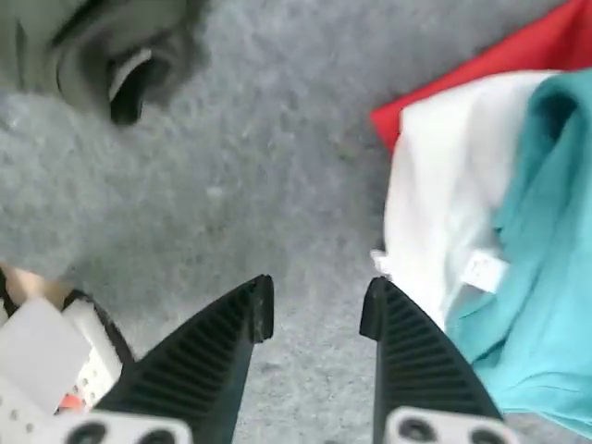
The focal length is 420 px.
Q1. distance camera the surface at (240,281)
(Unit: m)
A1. 0.234 m

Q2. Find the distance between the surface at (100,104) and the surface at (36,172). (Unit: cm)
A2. 5.3 cm

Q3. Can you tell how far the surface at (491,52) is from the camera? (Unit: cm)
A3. 17.6 cm

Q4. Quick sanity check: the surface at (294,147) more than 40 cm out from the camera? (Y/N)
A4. N

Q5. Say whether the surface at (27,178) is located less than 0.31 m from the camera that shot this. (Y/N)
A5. Y

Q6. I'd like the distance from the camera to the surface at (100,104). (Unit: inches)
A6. 7.4 in

